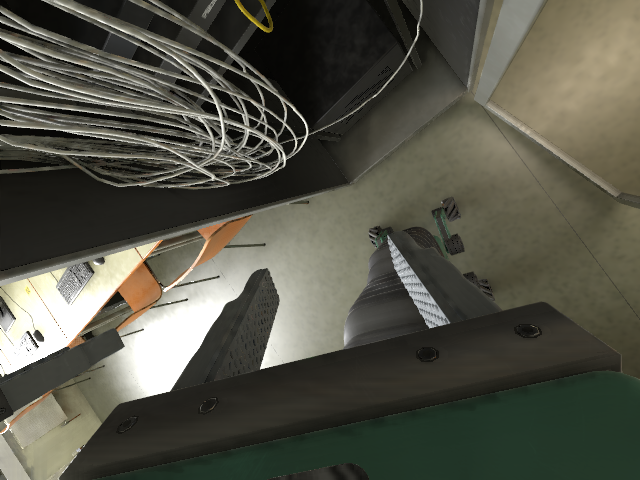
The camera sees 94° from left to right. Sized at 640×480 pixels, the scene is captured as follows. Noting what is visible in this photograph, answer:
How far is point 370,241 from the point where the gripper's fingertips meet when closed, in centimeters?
163.4

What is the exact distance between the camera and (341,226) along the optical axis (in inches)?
72.58

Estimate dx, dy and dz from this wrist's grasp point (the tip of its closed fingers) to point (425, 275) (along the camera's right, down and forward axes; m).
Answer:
(0.034, -0.004, -0.067)

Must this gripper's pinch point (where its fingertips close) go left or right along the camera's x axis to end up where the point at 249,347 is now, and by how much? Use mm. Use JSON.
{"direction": "left", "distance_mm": 37}

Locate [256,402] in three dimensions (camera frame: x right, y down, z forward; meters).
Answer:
(-0.014, 0.035, 0.065)

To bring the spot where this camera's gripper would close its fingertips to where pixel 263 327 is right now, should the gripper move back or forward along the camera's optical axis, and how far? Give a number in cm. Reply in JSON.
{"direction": "back", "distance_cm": 3.5}

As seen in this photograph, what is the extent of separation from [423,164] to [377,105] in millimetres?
383

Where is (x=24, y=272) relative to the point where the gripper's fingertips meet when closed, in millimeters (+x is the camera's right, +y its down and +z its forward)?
(-414, 27, 227)

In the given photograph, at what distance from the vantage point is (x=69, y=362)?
28.4cm

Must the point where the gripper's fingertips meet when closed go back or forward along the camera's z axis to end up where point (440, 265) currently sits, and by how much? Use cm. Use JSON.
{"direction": "back", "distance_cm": 6.4}

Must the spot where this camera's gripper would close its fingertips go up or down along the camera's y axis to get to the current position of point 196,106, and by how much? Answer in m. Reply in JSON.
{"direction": "up", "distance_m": 0.265}

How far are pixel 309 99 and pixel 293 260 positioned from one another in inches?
43.43

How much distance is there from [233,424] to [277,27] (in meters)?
1.45

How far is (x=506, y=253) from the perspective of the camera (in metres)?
1.52

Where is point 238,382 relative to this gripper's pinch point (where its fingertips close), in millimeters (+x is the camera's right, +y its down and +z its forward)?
(-27, 17, -112)

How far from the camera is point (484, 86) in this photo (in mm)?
1043

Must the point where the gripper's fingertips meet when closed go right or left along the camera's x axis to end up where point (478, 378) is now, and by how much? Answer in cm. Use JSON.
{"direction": "right", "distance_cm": 2.2}

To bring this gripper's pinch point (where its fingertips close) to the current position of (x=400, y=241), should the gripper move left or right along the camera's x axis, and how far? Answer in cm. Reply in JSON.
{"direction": "right", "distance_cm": 3.6}

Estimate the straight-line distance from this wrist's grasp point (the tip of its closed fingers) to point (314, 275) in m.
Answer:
1.84

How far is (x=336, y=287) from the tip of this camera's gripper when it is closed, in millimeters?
1808
